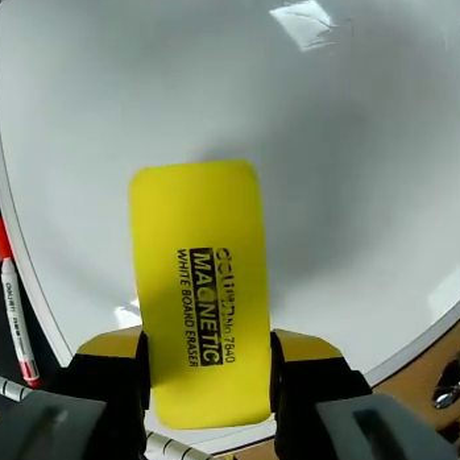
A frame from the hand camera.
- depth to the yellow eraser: 9.9 cm
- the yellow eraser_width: 4.6 cm
